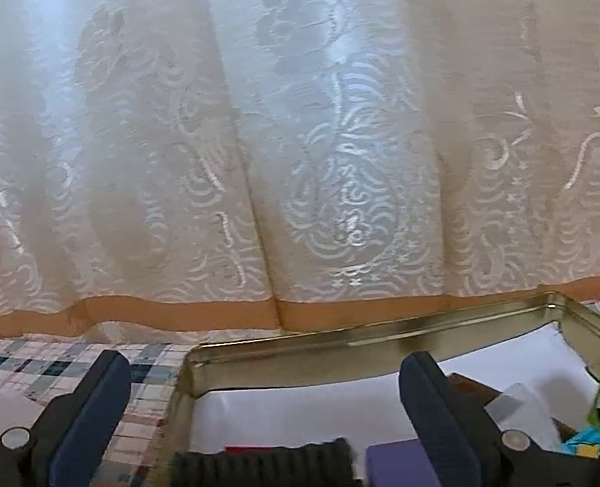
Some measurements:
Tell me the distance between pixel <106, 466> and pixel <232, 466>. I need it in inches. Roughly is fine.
About 5 inches apart.
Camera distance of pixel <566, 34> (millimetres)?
Close to 247 millimetres.
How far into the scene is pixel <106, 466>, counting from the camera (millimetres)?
About 201 millimetres from the camera.
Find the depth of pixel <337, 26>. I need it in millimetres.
258 millimetres.
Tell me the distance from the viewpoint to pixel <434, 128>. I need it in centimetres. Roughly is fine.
29 centimetres or so.
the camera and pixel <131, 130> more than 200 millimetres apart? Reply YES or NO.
YES.
